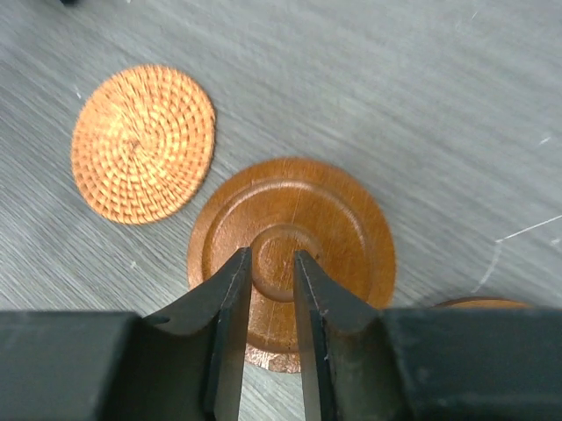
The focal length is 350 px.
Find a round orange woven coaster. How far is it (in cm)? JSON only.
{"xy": [143, 139], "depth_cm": 20.7}
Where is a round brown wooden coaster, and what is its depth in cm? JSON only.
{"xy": [284, 206], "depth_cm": 18.3}
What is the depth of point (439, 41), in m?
0.181
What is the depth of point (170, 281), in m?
0.202
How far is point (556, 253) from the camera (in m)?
0.161
